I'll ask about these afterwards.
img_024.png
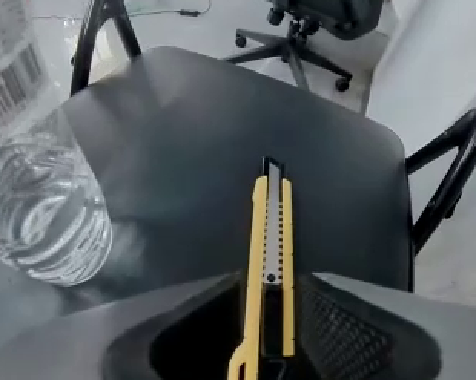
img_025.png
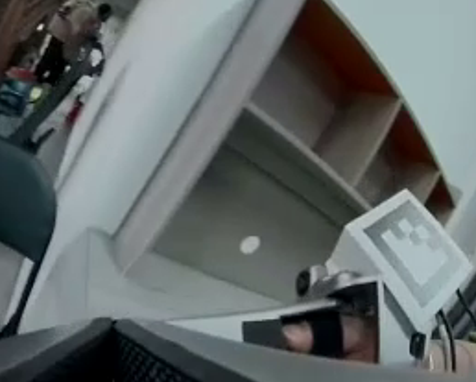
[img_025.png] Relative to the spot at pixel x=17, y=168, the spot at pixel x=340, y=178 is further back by 6.8 inches.
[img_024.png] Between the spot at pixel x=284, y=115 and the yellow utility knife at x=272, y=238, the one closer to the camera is the yellow utility knife at x=272, y=238.
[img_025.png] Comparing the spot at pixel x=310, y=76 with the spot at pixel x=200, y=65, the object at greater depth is the spot at pixel x=310, y=76.
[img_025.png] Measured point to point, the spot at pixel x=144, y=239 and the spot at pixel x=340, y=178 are 14.9 inches apart.
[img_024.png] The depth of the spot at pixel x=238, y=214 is 6.7 inches.
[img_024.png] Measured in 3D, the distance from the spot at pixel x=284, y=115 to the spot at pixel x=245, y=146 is 2.8 inches.
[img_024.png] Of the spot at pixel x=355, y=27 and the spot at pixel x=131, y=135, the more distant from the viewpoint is the spot at pixel x=355, y=27.
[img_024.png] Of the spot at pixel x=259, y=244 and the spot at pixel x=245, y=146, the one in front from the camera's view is the spot at pixel x=259, y=244.
